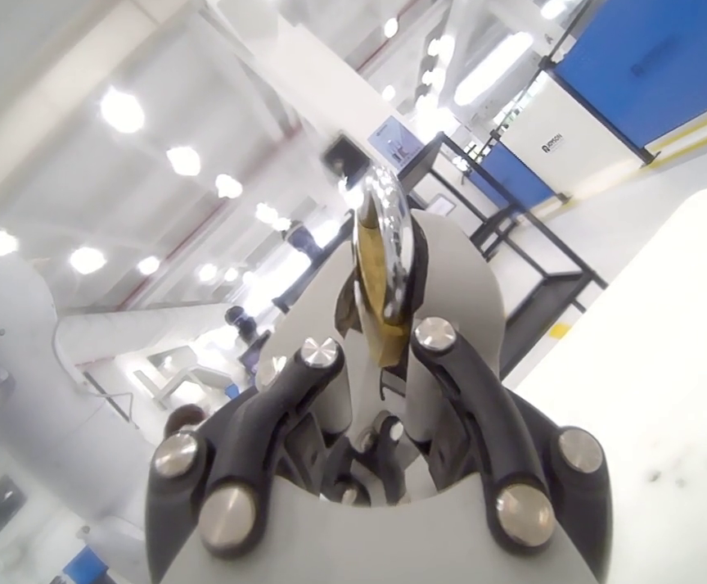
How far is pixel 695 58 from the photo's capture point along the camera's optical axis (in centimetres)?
188.1

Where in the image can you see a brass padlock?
(377, 294)

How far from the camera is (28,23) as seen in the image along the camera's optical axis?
2.049 meters

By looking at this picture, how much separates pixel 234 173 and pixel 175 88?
1.374m

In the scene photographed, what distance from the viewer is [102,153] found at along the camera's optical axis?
2976 mm

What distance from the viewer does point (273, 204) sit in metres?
4.940

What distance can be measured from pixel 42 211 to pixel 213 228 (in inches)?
70.57

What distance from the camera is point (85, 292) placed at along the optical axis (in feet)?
13.622

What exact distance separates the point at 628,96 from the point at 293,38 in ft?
7.945

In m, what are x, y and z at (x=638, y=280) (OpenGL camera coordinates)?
(0.406, 0.014, -0.519)

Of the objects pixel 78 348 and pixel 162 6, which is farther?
pixel 78 348

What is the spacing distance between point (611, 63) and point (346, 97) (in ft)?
6.107

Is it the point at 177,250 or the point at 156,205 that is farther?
the point at 177,250

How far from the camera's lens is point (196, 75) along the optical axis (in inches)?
116.45

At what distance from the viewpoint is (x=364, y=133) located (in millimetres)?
2544

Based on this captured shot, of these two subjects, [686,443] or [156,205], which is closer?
[686,443]

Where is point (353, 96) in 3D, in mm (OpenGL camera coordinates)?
(-6, 1309, -2519)

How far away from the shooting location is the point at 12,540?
3748mm
